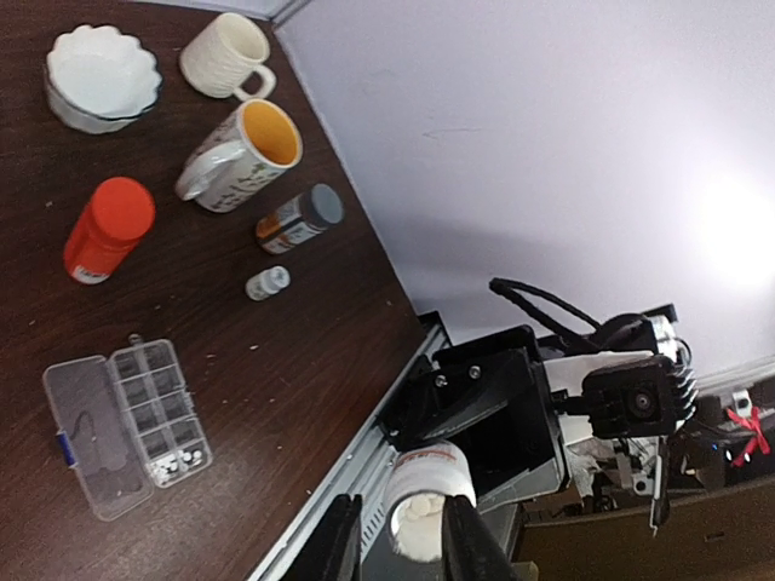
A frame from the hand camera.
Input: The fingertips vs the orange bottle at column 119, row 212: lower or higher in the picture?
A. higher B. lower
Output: B
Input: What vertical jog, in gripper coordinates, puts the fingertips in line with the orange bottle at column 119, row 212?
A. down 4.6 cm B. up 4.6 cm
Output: B
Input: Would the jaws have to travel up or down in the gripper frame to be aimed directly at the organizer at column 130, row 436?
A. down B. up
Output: A
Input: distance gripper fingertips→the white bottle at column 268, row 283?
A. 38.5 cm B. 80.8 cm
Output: A
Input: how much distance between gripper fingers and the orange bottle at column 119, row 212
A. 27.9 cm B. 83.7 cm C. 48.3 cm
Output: A
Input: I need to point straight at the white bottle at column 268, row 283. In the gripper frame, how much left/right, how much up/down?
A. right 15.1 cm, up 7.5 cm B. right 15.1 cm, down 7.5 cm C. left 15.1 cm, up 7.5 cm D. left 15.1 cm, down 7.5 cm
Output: D
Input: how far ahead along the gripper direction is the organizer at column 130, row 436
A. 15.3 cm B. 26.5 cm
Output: A
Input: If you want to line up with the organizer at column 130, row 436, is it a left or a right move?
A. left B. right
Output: A
